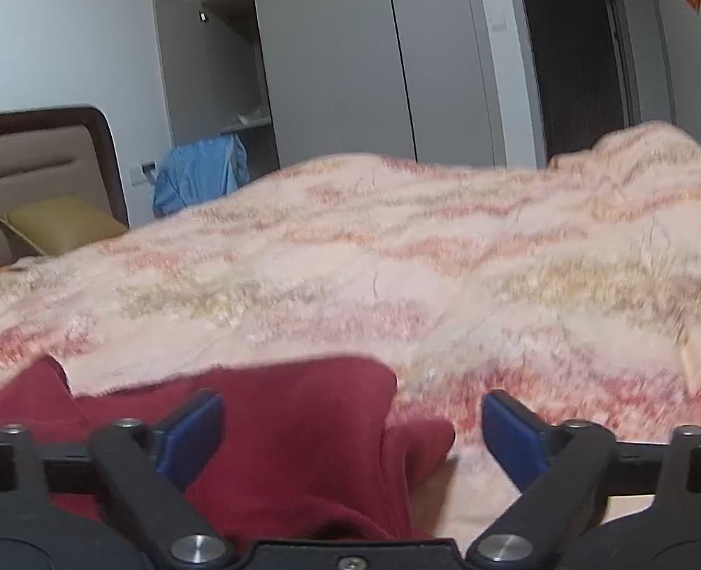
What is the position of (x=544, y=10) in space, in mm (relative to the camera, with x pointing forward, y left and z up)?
(3752, -1634, 2296)

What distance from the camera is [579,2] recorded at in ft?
11.98

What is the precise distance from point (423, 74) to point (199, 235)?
6.732ft

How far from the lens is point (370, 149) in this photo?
294.9cm

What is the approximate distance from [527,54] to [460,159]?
0.71 meters

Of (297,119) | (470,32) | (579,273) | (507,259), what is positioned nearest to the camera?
(579,273)

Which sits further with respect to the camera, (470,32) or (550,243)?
(470,32)

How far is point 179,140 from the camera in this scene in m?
2.95

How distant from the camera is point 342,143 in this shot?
2.98 meters

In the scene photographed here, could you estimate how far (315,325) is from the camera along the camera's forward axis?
49.0cm

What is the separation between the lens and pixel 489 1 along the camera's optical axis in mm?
2488

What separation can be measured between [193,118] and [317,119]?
798 millimetres

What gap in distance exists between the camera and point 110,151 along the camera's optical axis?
2149mm

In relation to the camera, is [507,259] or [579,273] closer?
[579,273]

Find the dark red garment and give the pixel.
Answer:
[291,441]

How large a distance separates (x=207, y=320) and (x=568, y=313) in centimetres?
36.3

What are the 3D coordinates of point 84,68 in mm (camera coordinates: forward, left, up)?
(2252, 1355, 1092)

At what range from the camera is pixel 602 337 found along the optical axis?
0.35m
